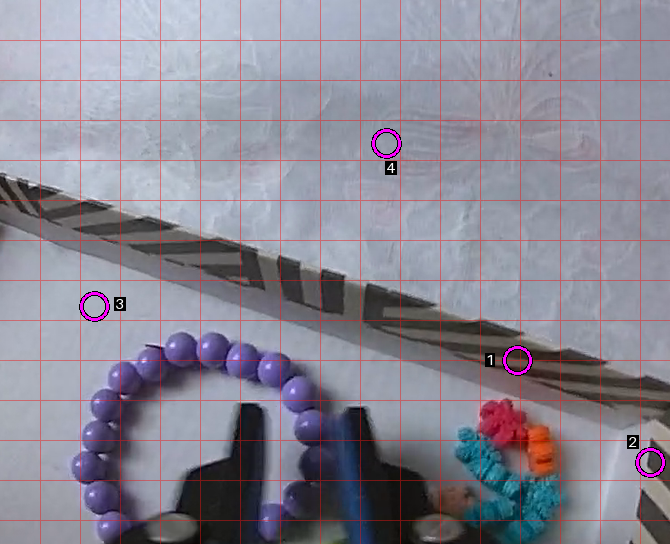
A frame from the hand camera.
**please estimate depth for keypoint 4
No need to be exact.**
16 cm

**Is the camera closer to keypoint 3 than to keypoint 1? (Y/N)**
N

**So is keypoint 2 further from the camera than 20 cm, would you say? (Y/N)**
N

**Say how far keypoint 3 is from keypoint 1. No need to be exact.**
12 cm

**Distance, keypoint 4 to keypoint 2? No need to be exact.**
11 cm

